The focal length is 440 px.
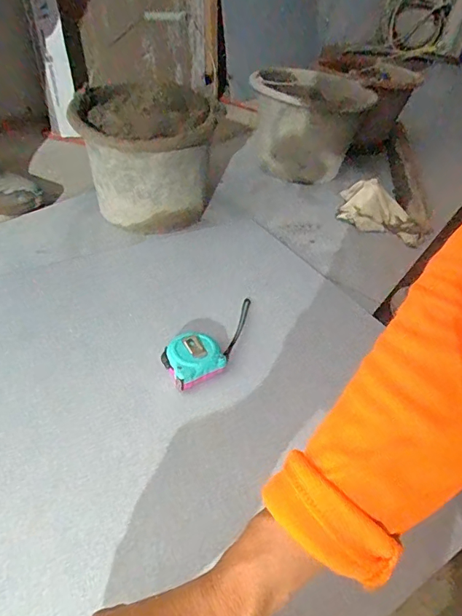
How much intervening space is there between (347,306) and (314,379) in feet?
0.586

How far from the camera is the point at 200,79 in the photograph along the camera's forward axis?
1.589 meters

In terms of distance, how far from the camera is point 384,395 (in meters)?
0.280

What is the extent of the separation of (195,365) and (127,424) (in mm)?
100

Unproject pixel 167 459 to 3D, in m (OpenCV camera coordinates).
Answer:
(-0.066, 0.156, 0.454)

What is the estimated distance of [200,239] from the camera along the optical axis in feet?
2.646

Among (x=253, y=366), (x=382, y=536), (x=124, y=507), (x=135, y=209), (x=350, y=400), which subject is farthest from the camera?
(x=135, y=209)

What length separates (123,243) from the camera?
2.534ft

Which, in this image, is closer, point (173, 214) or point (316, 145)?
point (173, 214)

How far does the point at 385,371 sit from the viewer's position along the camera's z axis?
0.947ft

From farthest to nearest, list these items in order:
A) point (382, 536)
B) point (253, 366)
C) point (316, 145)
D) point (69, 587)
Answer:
point (316, 145)
point (253, 366)
point (69, 587)
point (382, 536)

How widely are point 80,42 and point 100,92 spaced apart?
472 millimetres

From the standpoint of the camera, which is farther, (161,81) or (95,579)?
(161,81)

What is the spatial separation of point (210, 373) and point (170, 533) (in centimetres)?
18.7

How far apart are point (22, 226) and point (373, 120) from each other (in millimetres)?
870

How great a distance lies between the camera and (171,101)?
159.5cm

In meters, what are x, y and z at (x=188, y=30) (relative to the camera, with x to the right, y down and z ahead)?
(-0.136, -0.886, 1.409)

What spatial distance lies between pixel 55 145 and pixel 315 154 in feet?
2.341

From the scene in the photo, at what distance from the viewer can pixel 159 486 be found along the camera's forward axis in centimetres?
43.3

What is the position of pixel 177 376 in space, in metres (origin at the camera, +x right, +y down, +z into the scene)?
(-0.062, 0.079, 0.508)

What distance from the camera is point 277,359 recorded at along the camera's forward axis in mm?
580

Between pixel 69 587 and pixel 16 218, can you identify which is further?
pixel 16 218

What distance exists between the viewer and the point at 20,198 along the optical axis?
853 mm
